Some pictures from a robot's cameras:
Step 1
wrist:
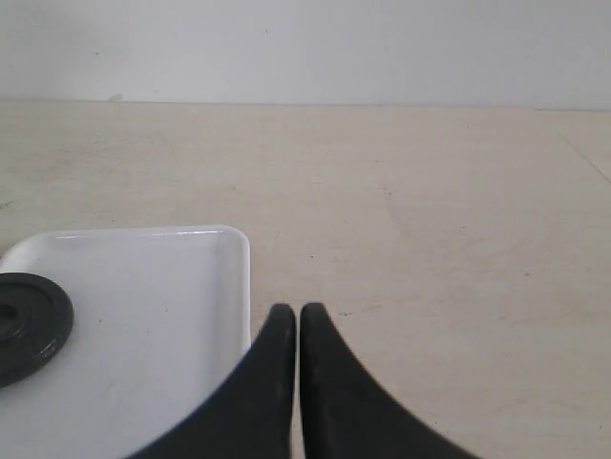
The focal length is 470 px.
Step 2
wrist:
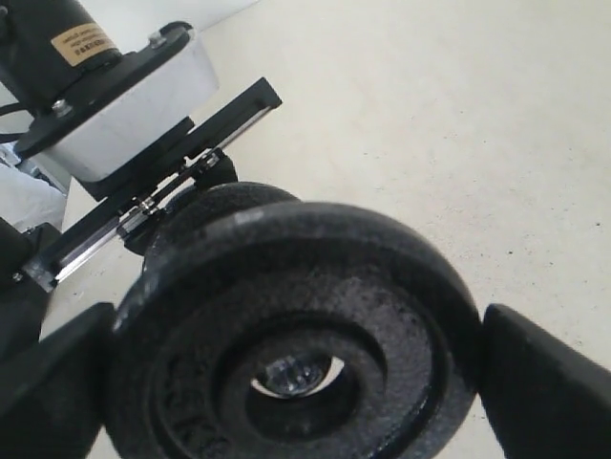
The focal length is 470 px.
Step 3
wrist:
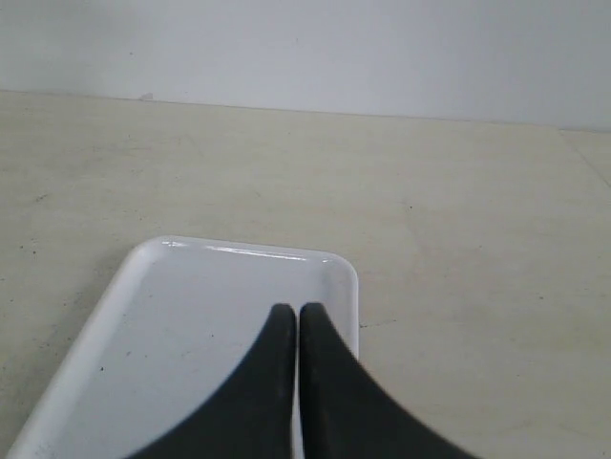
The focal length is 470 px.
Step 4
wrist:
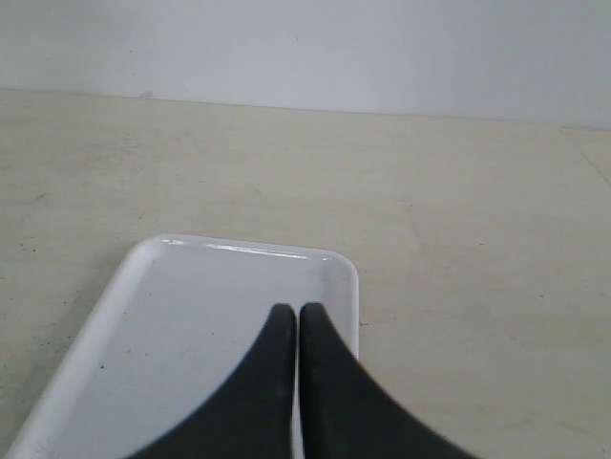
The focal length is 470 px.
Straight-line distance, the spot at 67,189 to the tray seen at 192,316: 23 cm.
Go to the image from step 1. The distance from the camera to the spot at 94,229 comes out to 42 cm.
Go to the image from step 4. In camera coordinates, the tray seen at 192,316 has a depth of 36 cm.
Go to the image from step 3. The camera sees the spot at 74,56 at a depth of 64 cm.
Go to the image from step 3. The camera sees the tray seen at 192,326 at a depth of 35 cm.
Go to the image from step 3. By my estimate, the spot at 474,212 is 49 cm from the camera.
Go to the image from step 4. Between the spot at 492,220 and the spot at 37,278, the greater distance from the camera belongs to the spot at 492,220.
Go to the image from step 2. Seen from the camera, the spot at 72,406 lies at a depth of 10 cm.
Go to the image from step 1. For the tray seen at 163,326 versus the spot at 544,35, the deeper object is the spot at 544,35.
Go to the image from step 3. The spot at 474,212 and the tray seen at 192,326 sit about 31 cm from each other.
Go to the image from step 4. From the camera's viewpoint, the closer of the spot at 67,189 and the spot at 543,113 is the spot at 67,189.
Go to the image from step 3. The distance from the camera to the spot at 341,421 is 7 cm.
